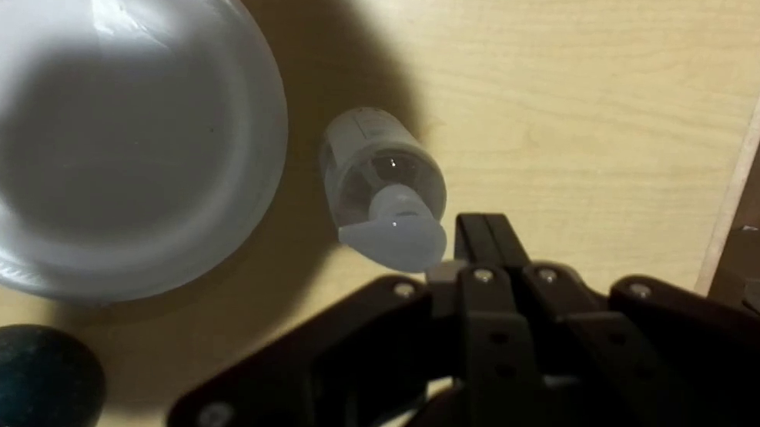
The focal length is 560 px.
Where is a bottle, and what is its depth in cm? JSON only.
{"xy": [382, 176], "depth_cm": 26.0}
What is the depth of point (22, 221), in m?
0.33
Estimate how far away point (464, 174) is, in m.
0.39
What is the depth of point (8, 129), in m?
0.31
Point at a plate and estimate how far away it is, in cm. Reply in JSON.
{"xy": [84, 111], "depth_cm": 31.9}
